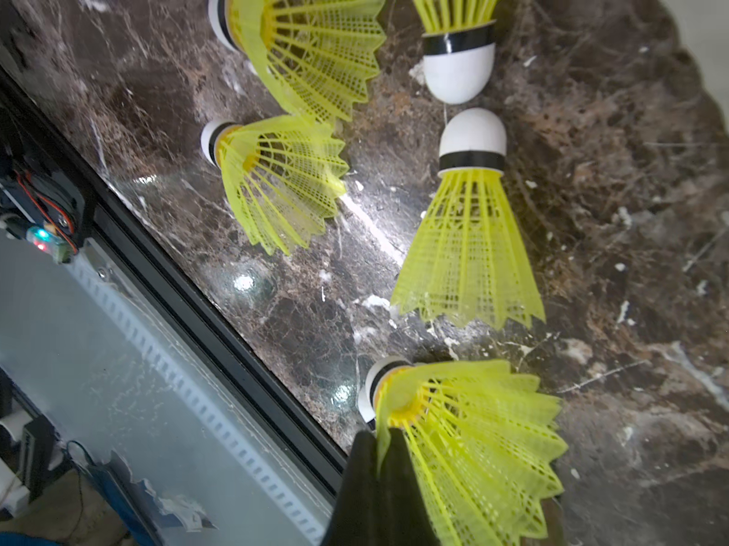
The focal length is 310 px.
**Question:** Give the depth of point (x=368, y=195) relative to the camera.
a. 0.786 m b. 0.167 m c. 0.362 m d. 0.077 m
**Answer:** b

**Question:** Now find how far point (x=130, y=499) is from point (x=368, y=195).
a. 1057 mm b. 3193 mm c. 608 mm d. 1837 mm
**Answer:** c

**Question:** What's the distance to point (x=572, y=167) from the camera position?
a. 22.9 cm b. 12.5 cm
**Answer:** b

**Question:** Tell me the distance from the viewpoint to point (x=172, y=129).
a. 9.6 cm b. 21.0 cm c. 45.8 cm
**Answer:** b

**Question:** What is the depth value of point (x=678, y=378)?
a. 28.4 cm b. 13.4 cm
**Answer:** b

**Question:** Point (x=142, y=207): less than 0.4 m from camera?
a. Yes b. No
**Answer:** a

